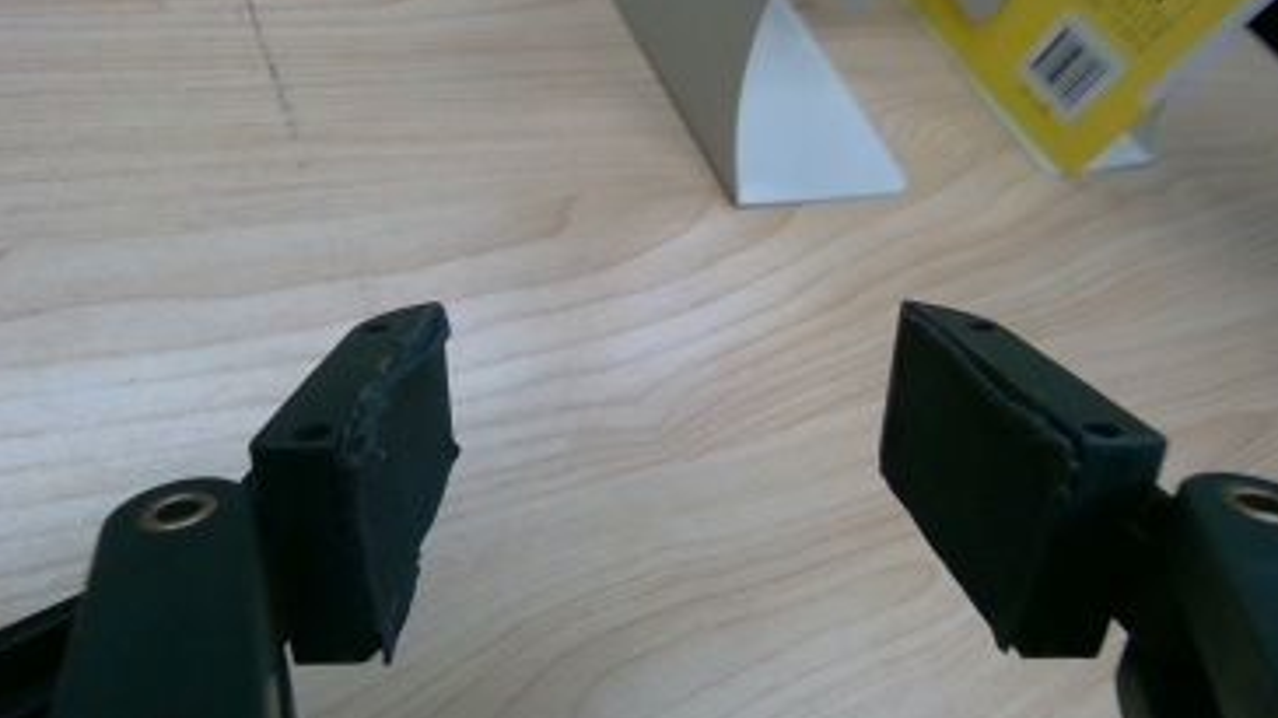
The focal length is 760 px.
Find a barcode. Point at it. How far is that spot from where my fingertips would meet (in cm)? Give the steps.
Where the fingertips would meet: at (687, 392), depth ≈ 11.2 cm
Barcode: at (1069, 64), depth ≈ 31.3 cm
Ahead = object depth − fingertip depth = 31.3 − 11.2 = 20.1 cm
Right of the fingertips ≈ 17.7 cm
Down from the fingertips ≈ -13.3 cm
Straight-line distance = √(ahead² + right² + down²) = √(20.1² + 17.7² + (-13.3)²) = 29.9 cm
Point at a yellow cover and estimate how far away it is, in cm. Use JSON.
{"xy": [1108, 22], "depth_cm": 29.9}
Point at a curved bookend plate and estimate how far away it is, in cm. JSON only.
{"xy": [782, 131], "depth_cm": 27.2}
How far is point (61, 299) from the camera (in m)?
0.16
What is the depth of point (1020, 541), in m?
0.08
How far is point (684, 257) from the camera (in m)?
0.22
